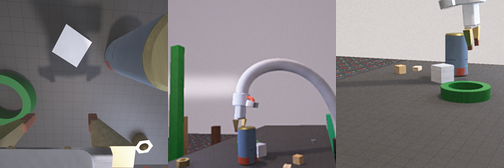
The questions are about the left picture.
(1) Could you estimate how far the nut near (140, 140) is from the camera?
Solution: Estimated at 221 mm.
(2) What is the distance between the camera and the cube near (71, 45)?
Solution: Looks like 136 mm.
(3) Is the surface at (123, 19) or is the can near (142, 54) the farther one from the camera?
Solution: That's the surface at (123, 19).
